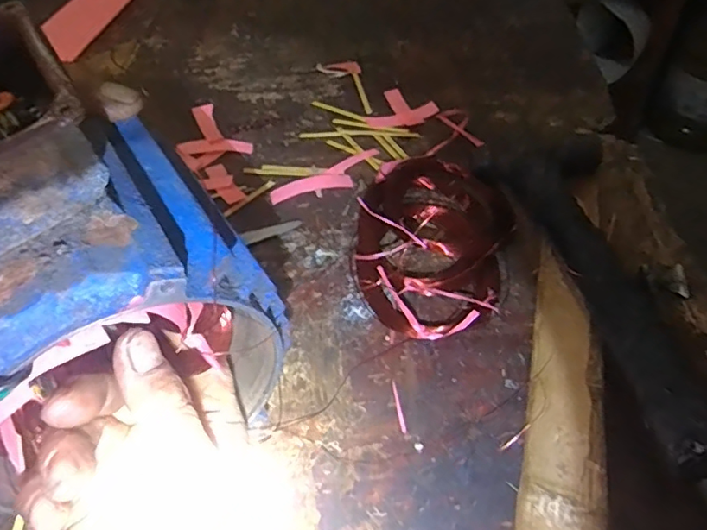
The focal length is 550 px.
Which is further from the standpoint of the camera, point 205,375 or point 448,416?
point 448,416

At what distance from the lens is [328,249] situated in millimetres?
427

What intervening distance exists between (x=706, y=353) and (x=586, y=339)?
0.257 ft

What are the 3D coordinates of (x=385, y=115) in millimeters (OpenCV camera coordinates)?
(32, -147, 543)

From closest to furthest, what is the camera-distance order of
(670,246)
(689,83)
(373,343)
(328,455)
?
(328,455), (373,343), (670,246), (689,83)

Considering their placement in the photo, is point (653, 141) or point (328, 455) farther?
point (653, 141)

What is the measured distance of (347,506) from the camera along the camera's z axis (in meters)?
0.298

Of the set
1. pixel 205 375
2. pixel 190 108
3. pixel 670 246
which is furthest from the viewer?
pixel 190 108

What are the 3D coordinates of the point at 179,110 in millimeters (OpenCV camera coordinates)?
(-173, -154, 551)

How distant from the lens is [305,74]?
0.596m

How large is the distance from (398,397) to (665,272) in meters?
0.213

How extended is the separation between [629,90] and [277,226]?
1328mm

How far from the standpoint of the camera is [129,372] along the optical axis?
23.1 centimetres

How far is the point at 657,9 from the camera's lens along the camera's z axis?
1316 mm

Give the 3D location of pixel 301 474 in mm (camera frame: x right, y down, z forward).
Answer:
(-29, 117, 310)

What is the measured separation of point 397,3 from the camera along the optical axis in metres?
0.694

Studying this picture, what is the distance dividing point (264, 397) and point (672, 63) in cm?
146.7

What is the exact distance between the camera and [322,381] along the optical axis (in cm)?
34.9

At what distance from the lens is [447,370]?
0.349m

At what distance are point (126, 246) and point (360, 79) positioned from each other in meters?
0.424

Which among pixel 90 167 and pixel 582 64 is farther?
pixel 582 64

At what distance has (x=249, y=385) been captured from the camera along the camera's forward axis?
0.307 m

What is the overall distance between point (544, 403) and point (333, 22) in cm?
52.8
